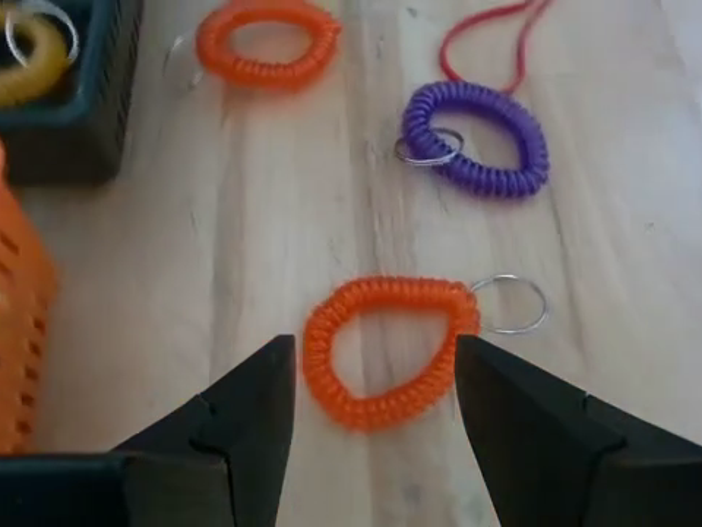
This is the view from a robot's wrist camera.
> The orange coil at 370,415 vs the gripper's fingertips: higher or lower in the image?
In the image, the orange coil at 370,415 appears lower than the gripper's fingertips.
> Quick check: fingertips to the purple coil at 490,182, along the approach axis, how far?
Looks like 6.7 cm.
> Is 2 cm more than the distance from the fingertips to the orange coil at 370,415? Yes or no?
no
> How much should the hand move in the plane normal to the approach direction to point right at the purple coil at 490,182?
Shift 4.5 cm to the right and 2.8 cm up.
